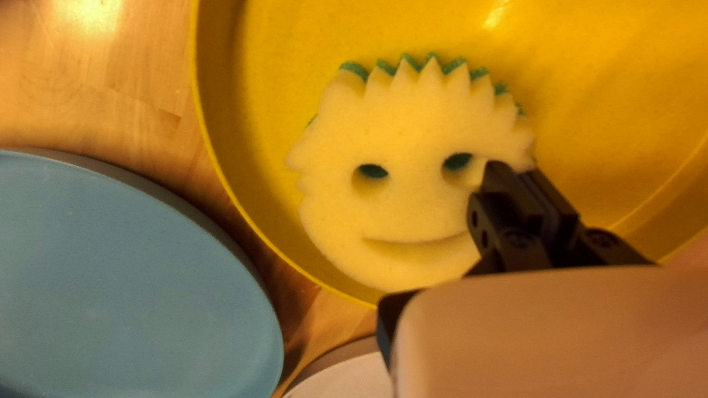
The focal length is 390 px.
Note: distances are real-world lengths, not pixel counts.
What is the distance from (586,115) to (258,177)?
0.519 feet

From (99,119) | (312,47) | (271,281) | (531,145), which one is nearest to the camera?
(531,145)

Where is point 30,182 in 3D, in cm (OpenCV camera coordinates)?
(-16.7, -0.7, 20.3)

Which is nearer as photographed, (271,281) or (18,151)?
(18,151)

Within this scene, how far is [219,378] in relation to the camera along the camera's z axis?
0.948ft

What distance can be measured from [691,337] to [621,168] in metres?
0.157

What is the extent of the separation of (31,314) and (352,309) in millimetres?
210

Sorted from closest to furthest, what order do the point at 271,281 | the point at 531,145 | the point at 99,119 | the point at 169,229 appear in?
1. the point at 531,145
2. the point at 99,119
3. the point at 169,229
4. the point at 271,281

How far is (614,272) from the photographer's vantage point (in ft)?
0.257

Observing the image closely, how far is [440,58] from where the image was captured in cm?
16.9

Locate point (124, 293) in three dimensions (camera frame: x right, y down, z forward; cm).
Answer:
(-14.1, 6.0, 24.5)

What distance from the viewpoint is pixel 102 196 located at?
0.207 m

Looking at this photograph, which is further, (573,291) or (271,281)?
(271,281)

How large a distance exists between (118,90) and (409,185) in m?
0.139

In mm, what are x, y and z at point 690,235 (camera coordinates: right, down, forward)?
(167, 19, 192)

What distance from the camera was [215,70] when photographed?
0.158 metres

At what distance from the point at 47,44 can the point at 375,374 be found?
27.1 centimetres

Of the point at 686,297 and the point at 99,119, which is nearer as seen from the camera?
the point at 686,297

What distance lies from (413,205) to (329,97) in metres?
0.055

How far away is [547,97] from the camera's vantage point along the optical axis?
178 millimetres

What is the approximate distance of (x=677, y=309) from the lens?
7.0 cm

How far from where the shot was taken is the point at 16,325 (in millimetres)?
262

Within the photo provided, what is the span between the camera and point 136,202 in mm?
209
